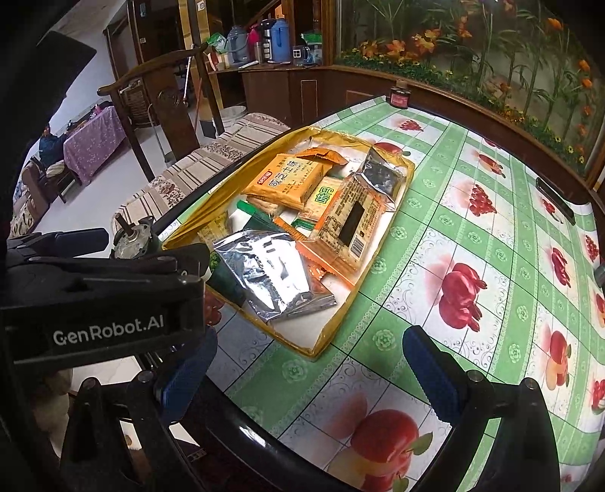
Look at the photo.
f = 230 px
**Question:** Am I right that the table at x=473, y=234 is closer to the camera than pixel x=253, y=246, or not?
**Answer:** No.

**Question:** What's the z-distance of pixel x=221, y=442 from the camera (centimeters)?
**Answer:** The depth is 14.1 cm.

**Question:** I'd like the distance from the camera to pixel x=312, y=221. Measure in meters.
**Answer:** 0.252 m from the camera.

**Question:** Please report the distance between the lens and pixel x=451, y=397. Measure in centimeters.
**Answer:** The depth is 6.1 cm.

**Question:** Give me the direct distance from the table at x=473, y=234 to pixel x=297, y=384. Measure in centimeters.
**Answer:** About 28.8 cm apart.

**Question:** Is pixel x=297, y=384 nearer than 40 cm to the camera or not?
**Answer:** Yes.

